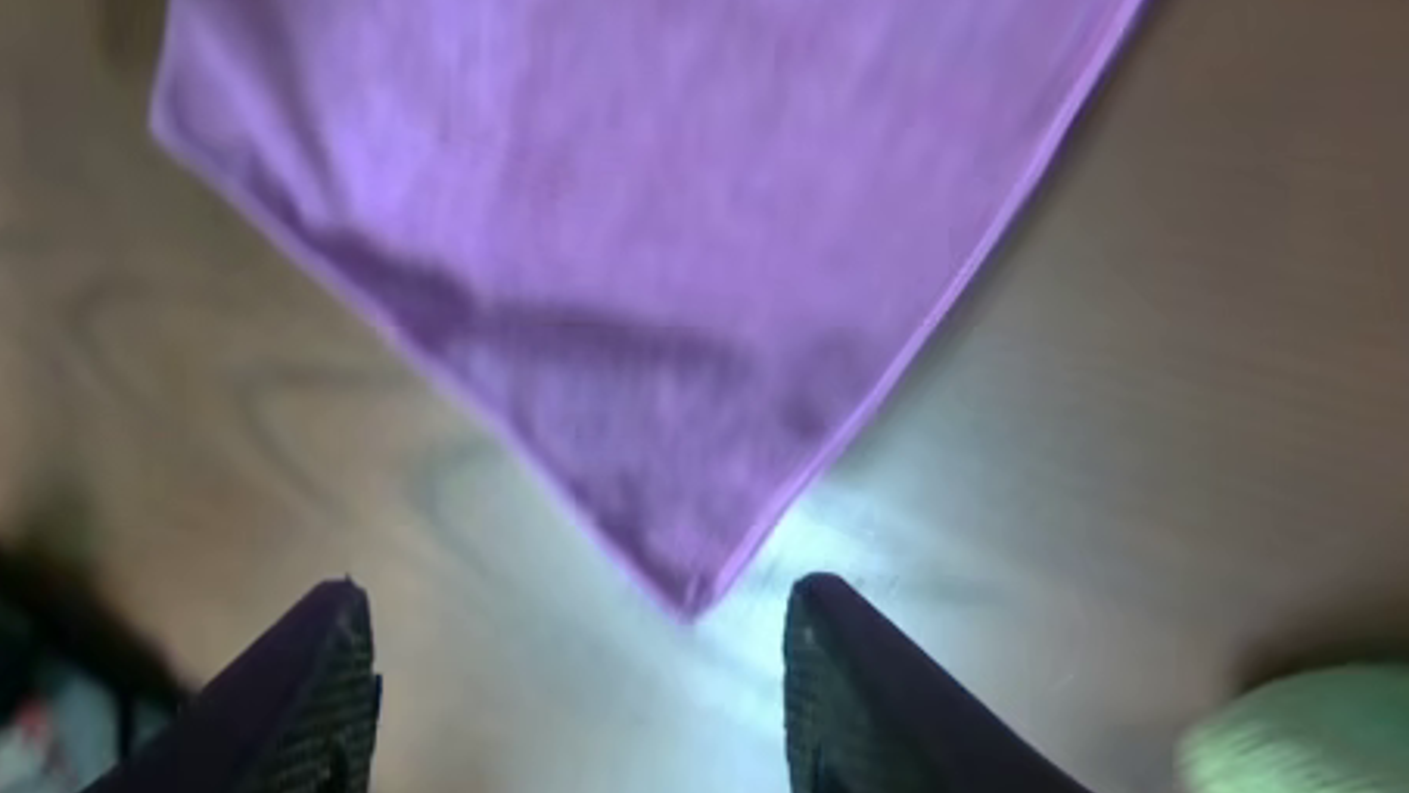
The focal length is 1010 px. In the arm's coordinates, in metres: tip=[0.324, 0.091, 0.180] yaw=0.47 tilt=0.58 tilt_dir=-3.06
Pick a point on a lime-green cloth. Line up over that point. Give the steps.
Lime-green cloth: at (1367, 757)
Going straight down, the gripper lands at: (963, 283)
Error right in the picture ≈ 0.090 m
Error up in the picture ≈ -0.079 m
Picture right, in the arm's axes = (cos(yaw), sin(yaw)) = (cos(0.47), sin(0.47)) = (0.892, 0.453)
Picture up, in the arm's axes = (-sin(yaw), cos(yaw)) = (-0.453, 0.892)
Move = error right · picture right + error up · picture up = 0.090 · (0.892, 0.453) + (-0.079) · (-0.453, 0.892) = (0.116, -0.030) m
Goal = tip + move = (0.324, 0.091) + (0.116, -0.030) = (0.440, 0.061) m
Distance to move = √(0.116² + (-0.030)²) = 0.120 m
Already lined up (within 0.02 m)? 0.120 ≥ 0.02, so no
